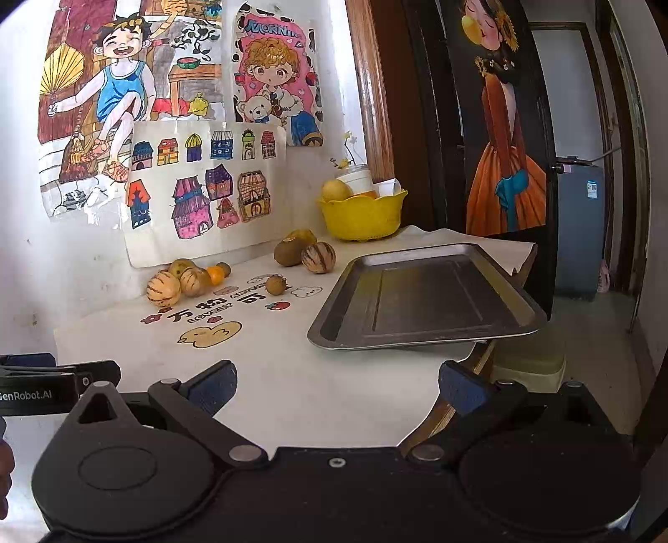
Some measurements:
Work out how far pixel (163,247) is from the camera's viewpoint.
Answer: It's about 47.5 cm away.
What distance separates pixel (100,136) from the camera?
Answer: 35.4 cm or so.
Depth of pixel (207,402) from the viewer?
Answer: It's about 9.7 cm away.
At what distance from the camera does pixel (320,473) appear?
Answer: Somewhere near 5.1 cm.
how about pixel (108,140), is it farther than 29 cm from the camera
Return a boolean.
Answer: true
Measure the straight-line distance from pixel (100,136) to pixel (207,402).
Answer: 51.5 cm
